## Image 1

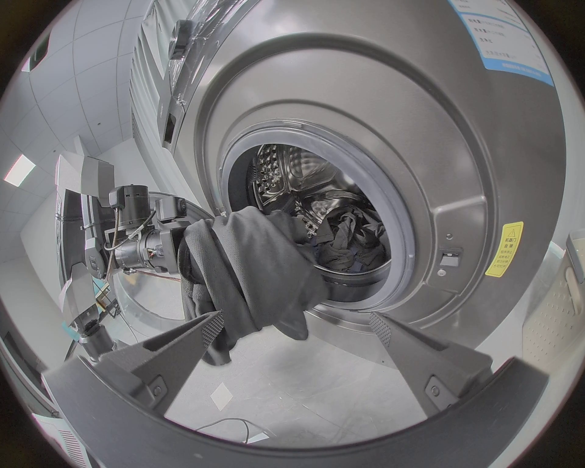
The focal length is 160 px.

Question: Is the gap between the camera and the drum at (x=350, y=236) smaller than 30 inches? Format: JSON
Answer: {"estimate": true}

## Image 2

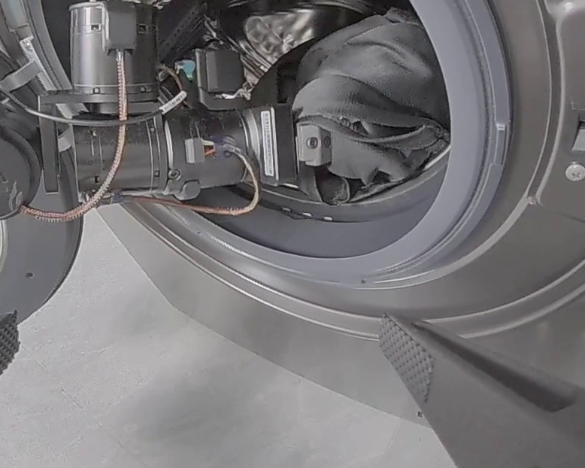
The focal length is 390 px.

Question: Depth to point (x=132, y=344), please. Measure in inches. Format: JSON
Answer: {"estimate_in": 26.8}

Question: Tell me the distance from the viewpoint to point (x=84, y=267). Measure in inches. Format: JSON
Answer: {"estimate_in": 33.0}

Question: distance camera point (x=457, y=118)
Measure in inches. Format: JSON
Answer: {"estimate_in": 5.9}

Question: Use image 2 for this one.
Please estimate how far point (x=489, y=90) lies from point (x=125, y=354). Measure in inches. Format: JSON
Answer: {"estimate_in": 27.8}

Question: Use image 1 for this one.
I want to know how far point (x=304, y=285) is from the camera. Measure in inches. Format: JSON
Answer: {"estimate_in": 7.0}

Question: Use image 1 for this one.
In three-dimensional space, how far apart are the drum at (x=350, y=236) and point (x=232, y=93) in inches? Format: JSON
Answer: {"estimate_in": 13.2}

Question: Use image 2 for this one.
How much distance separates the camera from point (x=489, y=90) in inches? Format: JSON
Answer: {"estimate_in": 5.2}

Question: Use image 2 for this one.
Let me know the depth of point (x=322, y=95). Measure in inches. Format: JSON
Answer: {"estimate_in": 9.5}

